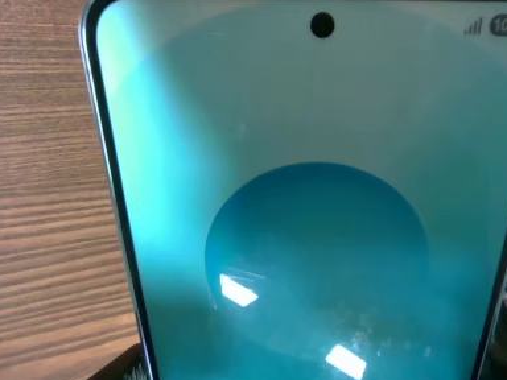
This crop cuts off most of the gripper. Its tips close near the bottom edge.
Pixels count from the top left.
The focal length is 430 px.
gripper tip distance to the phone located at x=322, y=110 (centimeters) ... 5.6
